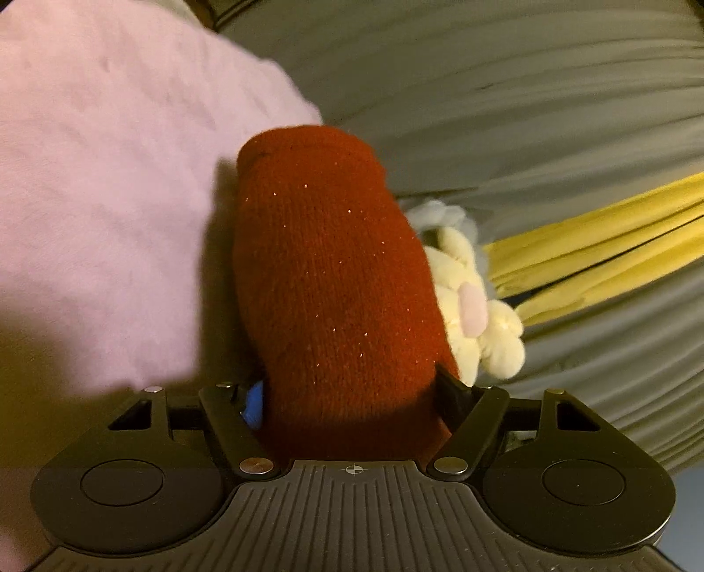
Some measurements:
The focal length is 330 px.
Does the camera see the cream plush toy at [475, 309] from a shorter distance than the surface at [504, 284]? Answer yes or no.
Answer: yes
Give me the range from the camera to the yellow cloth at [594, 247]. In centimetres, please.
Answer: The camera is 102 cm from the yellow cloth at [594, 247].
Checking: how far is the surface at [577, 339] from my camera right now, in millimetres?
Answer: Looks like 1047 mm.
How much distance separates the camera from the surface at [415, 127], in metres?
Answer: Around 1.01 m.
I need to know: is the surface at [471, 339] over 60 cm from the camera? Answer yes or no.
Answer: yes
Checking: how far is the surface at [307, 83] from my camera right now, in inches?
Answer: I'd say 41 in.
